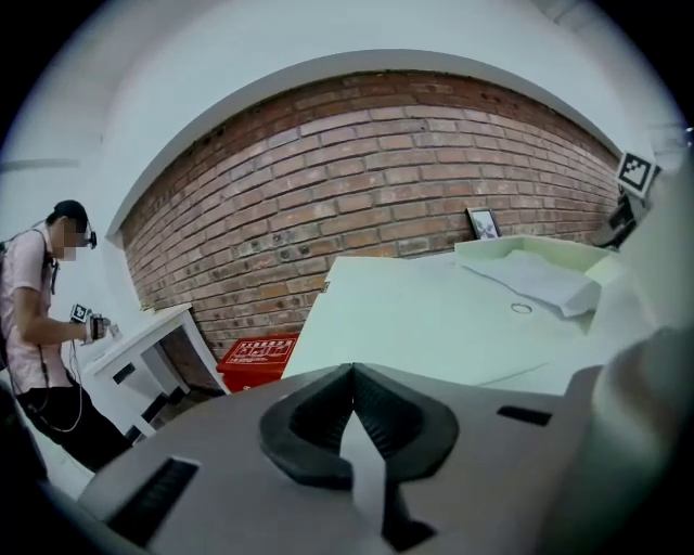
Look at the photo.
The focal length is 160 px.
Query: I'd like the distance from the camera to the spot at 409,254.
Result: 52.5 cm
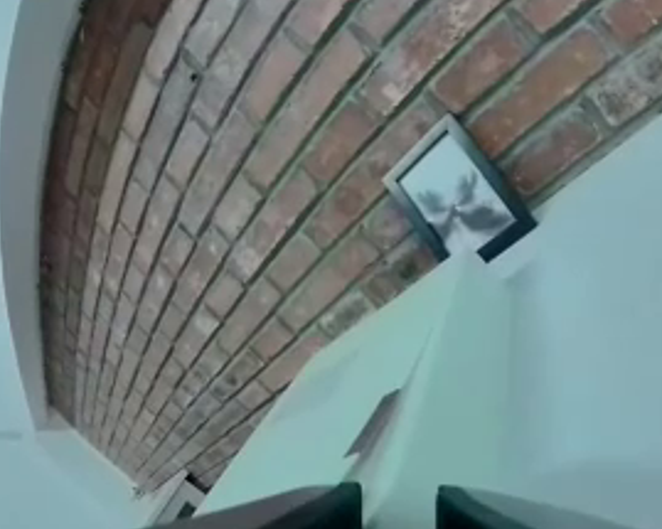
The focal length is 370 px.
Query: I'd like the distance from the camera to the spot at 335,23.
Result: 39.3 cm
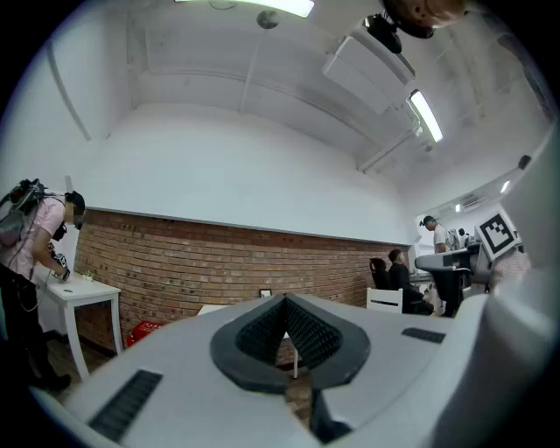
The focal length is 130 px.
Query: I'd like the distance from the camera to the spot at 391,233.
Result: 199.0 cm
